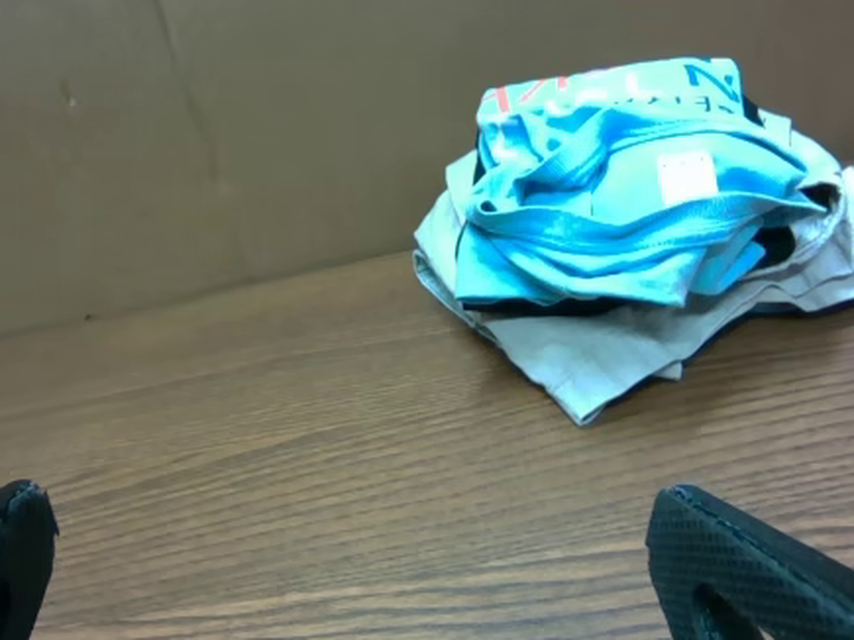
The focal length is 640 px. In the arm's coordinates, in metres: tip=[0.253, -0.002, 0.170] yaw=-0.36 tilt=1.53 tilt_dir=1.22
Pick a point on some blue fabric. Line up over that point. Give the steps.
Blue fabric: at (580, 234)
Where the gripper would land: below the picture
Error right in the picture ≈ 0.108 m
Error up in the picture ≈ 0.250 m
Picture right, in the arm's axes = (cos(yaw), sin(yaw)) = (cos(-0.36), sin(-0.36)) = (0.936, -0.352)
Picture up, in the arm's axes = (-sin(yaw), cos(yaw)) = (0.352, 0.936)
Move = error right * picture right + error up * picture up = 0.108 * (0.936, -0.352) + 0.250 * (0.352, 0.936) = (0.189, 0.196) m
Goal = tip + move = (0.253, -0.002) + (0.189, 0.196) = (0.442, 0.194) m
Distance to move = sqrt(0.189^2 + 0.196^2) = 0.272 m
Lined up before the move (within 0.02 m)? 0.272 >= 0.02, so no
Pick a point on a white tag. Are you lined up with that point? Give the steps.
White tag: at (684, 169)
Where the gripper would land: below the picture
Error right in the picture ≈ 0.163 m
Error up in the picture ≈ 0.251 m
Picture right, in the arm's axes = (cos(yaw), sin(yaw)) = (cos(-0.36), sin(-0.36)) = (0.936, -0.352)
Picture up, in the arm's axes = (-sin(yaw), cos(yaw)) = (0.352, 0.936)
Move = error right * picture right + error up * picture up = 0.163 * (0.936, -0.352) + 0.251 * (0.352, 0.936) = (0.241, 0.178) m
Goal = tip + move = (0.253, -0.002) + (0.241, 0.178) = (0.494, 0.176) m
Distance to move = sqrt(0.241^2 + 0.178^2) = 0.300 m
Lined up (within 0.02 m)? 0.300 >= 0.02, so no
